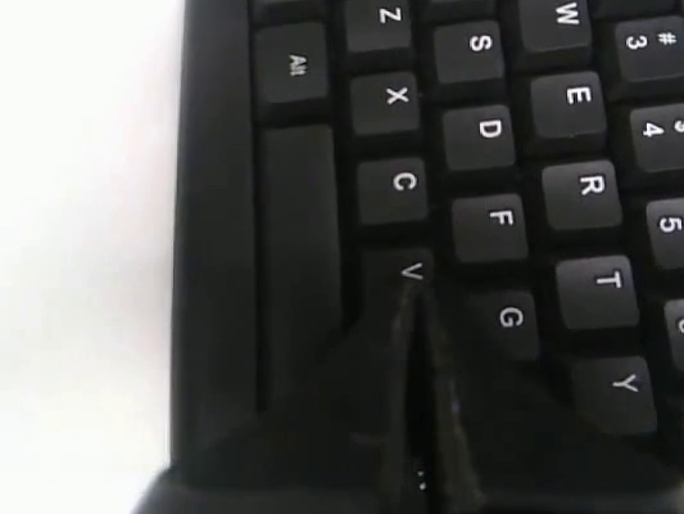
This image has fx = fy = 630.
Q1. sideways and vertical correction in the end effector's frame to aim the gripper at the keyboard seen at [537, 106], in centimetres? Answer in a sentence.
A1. Shift 2.5cm to the right and 4.2cm up.

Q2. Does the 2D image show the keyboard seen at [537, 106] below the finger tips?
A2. No.

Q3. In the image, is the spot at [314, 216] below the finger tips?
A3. No.

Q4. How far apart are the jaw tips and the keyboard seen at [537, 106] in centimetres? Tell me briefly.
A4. My estimate: 5.6cm.

